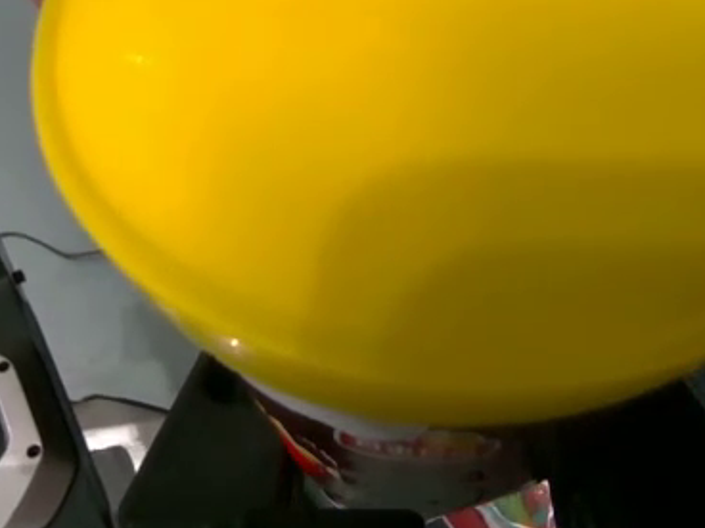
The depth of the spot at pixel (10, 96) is 1.5 metres.
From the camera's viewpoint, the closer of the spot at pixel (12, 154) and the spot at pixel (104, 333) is the spot at pixel (104, 333).
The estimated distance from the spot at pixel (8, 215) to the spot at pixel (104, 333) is 0.4 metres.
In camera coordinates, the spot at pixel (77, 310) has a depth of 1.3 metres.
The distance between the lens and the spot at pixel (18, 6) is 1.7 metres.
